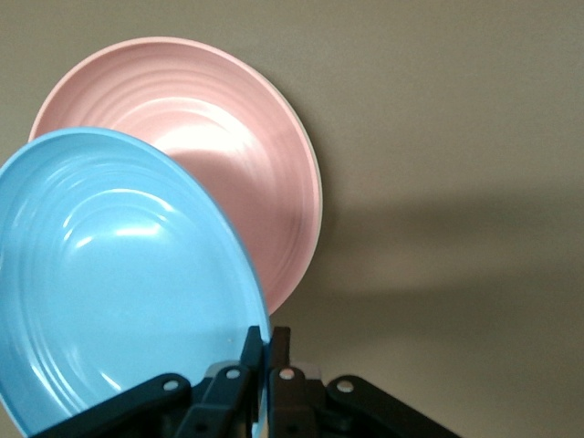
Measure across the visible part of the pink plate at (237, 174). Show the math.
Actual size ~ 18.1 cm
Edges: (81, 61), (318, 232)
Size in the image = sqrt((318 - 81)**2 + (232 - 61)**2) = 292 px
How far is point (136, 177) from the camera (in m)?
0.157
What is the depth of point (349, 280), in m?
0.251
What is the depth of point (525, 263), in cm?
23.1
